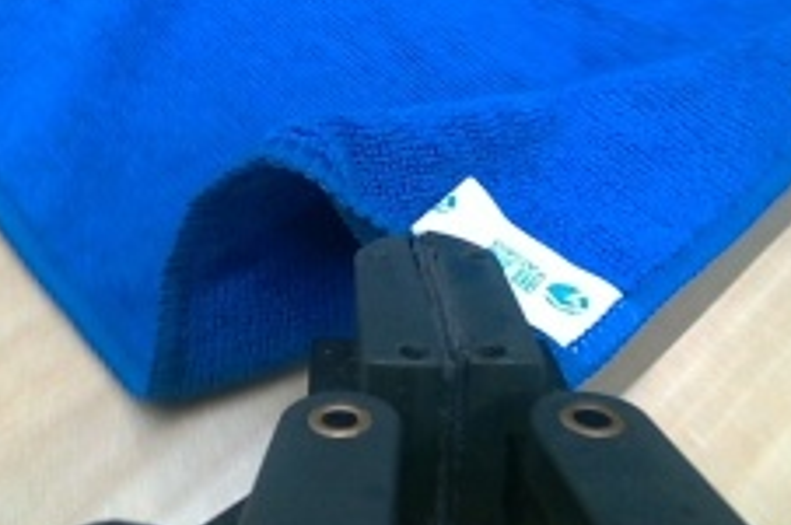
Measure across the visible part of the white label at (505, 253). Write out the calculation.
Physical span: about 3.3 cm
Opposite edges: (441, 203), (593, 321)
Span in the image = sqrt((593 - 441)^2 + (321 - 203)^2) = 192 px
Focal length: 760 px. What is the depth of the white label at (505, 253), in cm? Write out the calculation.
Depth = focal length * physical span / span in the image = 760 * 3.3 / 192 = 13.1 cm
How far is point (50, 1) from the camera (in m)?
0.21
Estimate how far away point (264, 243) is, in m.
0.16
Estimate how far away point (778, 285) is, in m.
0.17
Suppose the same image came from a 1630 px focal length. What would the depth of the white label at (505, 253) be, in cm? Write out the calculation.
Depth = focal length * physical span / span in the image = 1630 * 3.3 / 192 = 28.0 cm
